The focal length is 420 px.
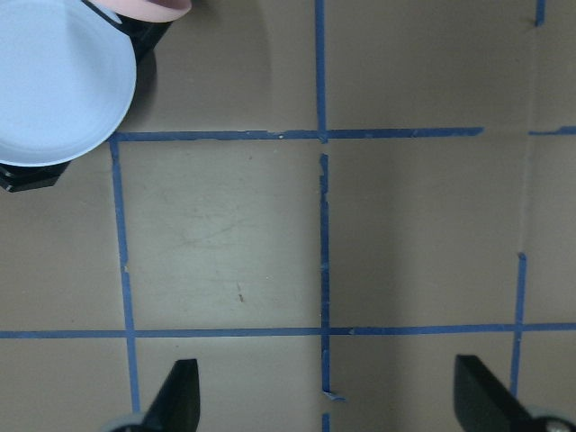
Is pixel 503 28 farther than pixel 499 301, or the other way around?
pixel 499 301

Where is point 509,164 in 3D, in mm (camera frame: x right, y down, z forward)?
(249, -58, 475)

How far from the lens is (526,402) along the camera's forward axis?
535mm

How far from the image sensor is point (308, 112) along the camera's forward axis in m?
0.46

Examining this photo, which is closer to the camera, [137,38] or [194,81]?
[137,38]

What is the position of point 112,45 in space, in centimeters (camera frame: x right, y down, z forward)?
(-18.1, -17.2, 42.1)

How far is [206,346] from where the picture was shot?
510mm

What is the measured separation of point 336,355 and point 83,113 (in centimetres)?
39.8

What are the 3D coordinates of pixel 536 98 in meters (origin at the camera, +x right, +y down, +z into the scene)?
(0.273, -0.130, 0.462)

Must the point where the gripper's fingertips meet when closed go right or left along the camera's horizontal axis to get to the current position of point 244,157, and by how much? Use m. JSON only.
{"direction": "left", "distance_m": 0.065}

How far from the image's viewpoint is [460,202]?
483mm

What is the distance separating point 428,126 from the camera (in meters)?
0.47

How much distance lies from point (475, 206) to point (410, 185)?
0.265 feet

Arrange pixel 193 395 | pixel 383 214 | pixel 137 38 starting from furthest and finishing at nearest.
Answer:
pixel 383 214, pixel 137 38, pixel 193 395

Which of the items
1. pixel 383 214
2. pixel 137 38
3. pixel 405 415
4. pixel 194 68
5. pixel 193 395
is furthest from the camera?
pixel 405 415

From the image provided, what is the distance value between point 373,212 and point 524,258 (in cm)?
19.1

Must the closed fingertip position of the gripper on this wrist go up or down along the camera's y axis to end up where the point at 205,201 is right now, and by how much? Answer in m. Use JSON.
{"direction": "up", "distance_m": 0.075}

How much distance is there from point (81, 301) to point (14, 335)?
95 millimetres

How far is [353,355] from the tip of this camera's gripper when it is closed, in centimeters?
37.9

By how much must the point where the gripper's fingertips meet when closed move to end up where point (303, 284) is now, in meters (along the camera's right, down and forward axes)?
(0.002, 0.025, 0.337)

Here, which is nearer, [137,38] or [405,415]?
[137,38]

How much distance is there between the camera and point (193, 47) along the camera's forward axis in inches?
17.43

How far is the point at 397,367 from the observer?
52.1 cm

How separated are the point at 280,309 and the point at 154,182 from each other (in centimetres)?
20.9

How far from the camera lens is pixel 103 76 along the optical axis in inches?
16.76

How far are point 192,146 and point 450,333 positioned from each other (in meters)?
0.38

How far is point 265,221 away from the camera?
1.583ft
